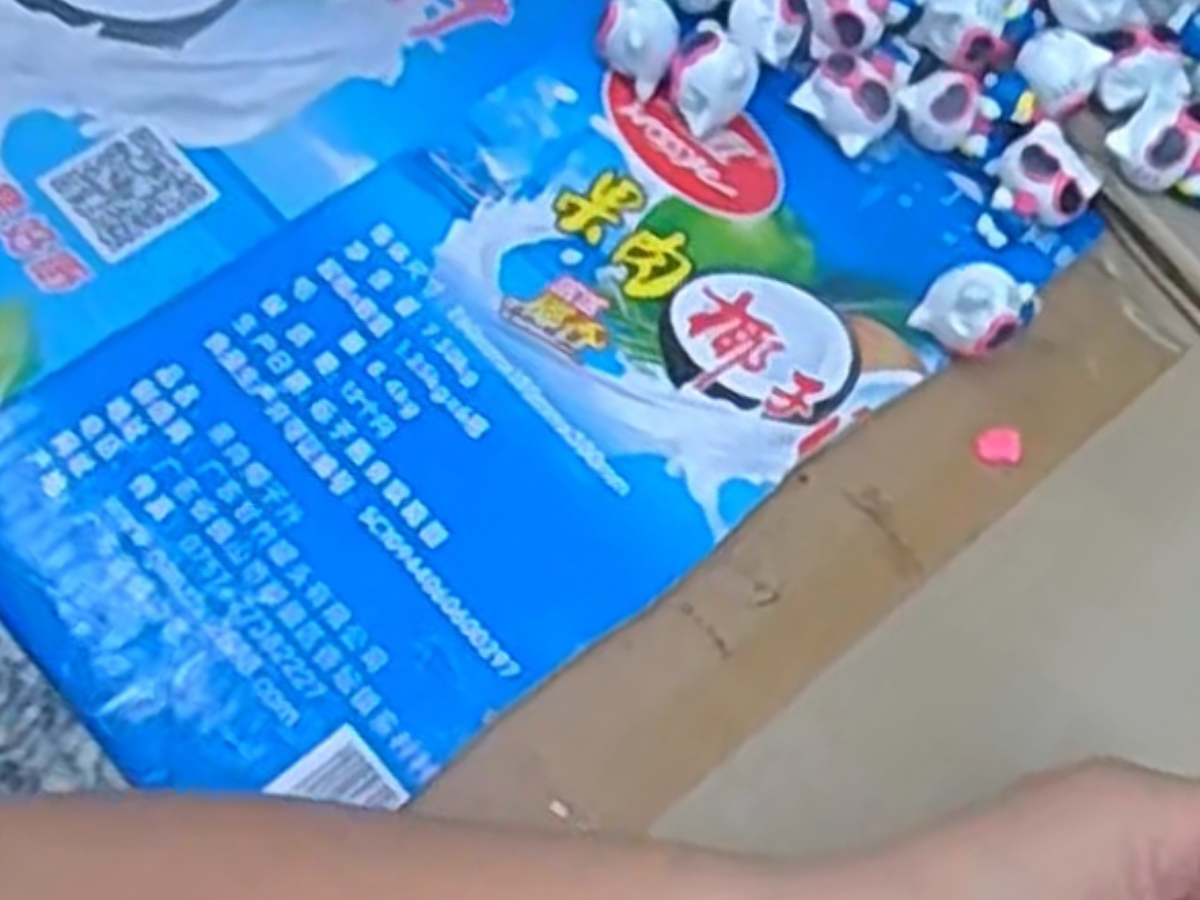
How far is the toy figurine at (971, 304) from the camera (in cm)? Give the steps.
Edge pixels: (1005, 269), (944, 356)
True size ≈ 2.7 cm
Apparent size = √((1005 − 944)² + (356 − 269)²) = 106 px
Focal length ≈ 1600 px
Depth = focal length × true size ÷ apparent size = 1600 × 2.7 ÷ 106 = 40.8 cm
